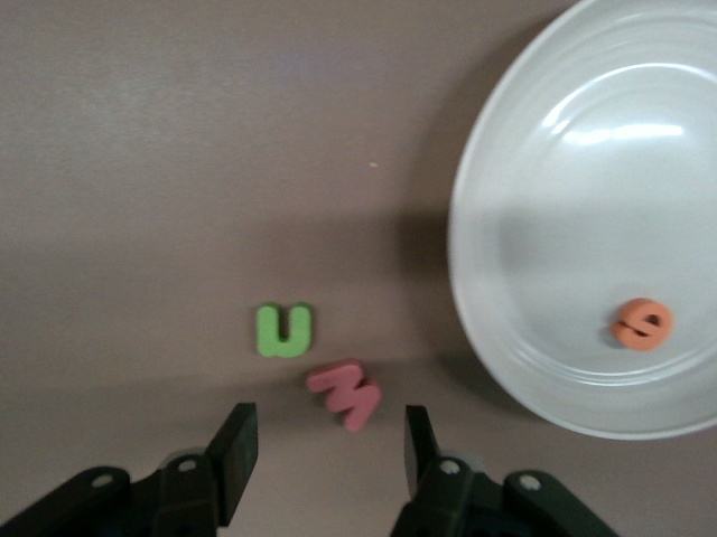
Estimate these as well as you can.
the point at 289,480 or the point at 328,168 farther away:
the point at 289,480
the beige plate at 539,168 range from camera:
7.4 inches
the point at 638,18 depth:
6.7 inches
3D dist the beige plate at 539,168 to the point at 328,168:
3.6 inches
camera range to the point at 607,159:
7.5 inches
the point at 40,393 vs the point at 72,75 farther:
the point at 40,393
